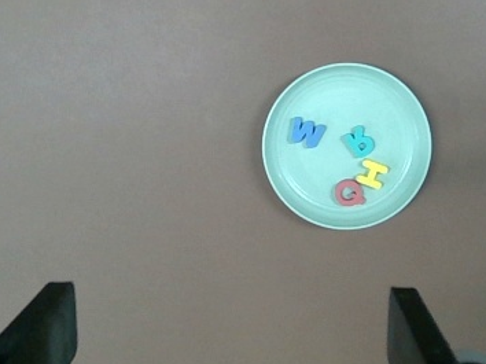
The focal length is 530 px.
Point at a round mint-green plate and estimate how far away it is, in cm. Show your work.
Location: (339, 96)
Edge pixels: (262, 146), (431, 146)
Size in the image = 431 − 262 = 169 px
Physical size ≈ 19.9 cm
Depth = focal length × physical size ÷ size in the image = 530 × 19.9 ÷ 169 = 62.4 cm
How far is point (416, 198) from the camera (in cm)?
65.5
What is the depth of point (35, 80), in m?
0.671
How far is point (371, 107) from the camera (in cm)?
64.4
